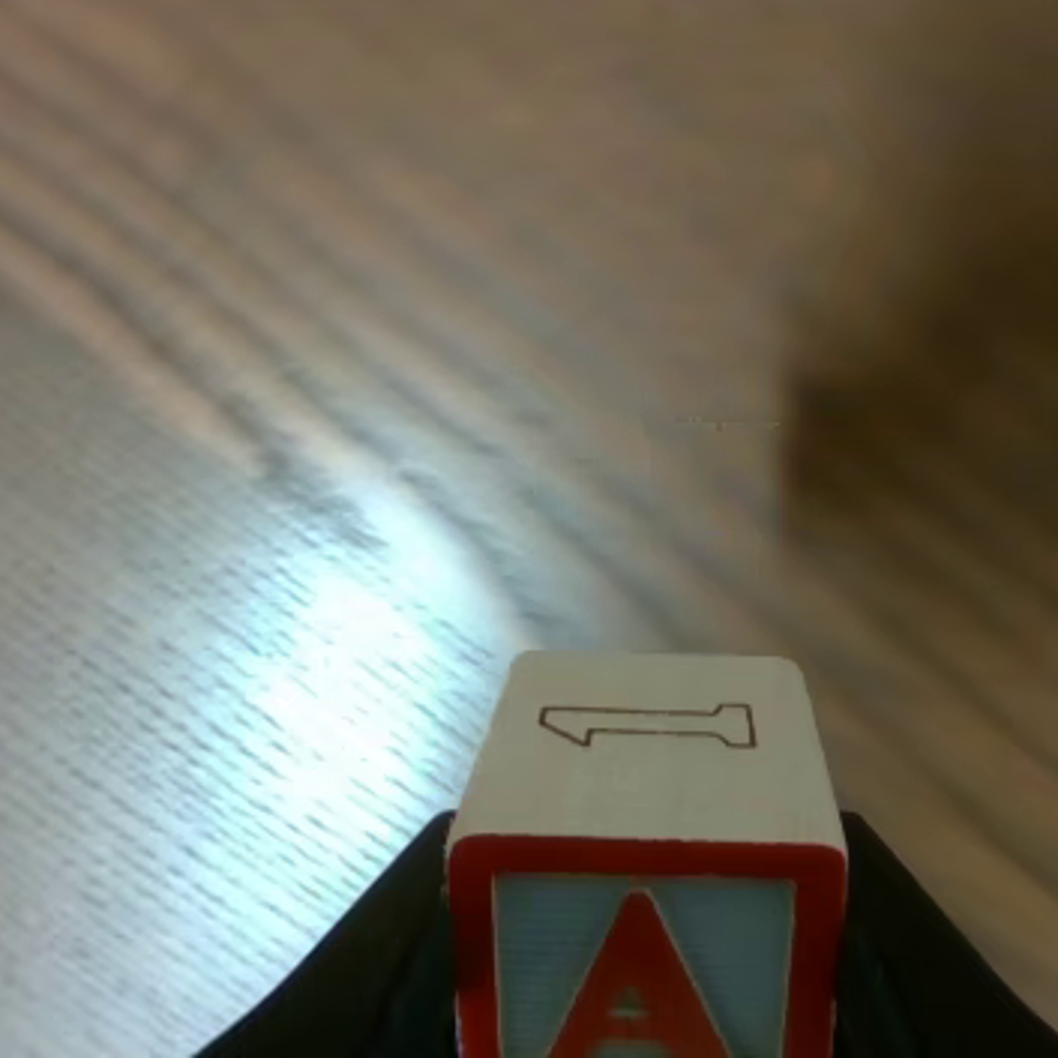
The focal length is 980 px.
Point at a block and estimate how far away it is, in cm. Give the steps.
Location: (645, 834)
Edges: (448, 855), (843, 855)
Apparent size = 843 − 448 = 395 px
Actual size ≈ 3.0 cm
Distance from the camera = focal length × actual size / apparent size = 980 × 3.0 / 395 = 7.4 cm
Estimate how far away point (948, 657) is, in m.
0.163
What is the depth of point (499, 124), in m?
0.149
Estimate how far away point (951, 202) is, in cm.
14.6
